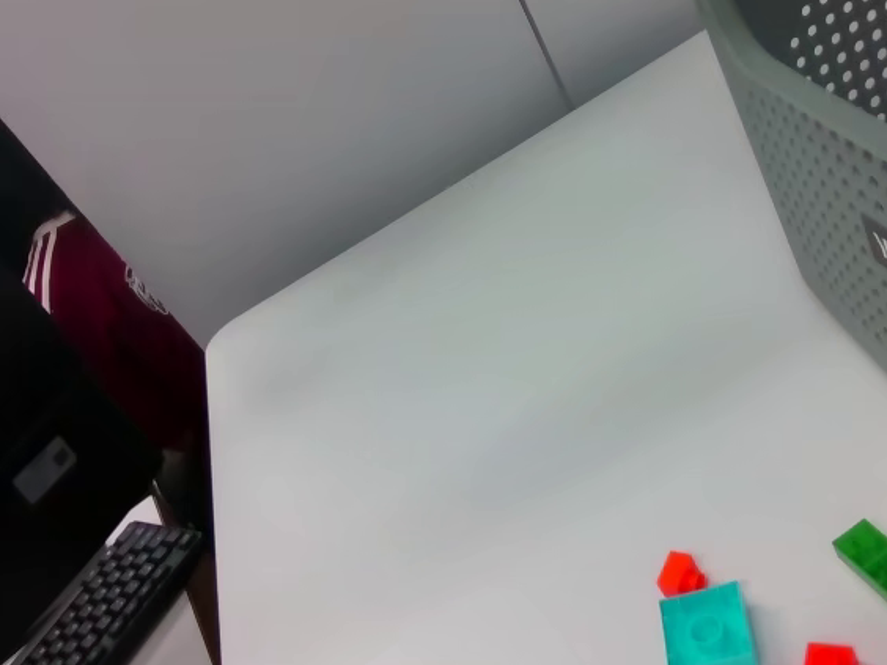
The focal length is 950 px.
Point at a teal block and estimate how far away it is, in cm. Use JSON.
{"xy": [705, 632], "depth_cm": 35.3}
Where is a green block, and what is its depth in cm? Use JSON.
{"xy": [881, 562], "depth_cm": 34.1}
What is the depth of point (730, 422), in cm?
43.3
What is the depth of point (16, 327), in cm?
70.8
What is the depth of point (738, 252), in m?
0.521
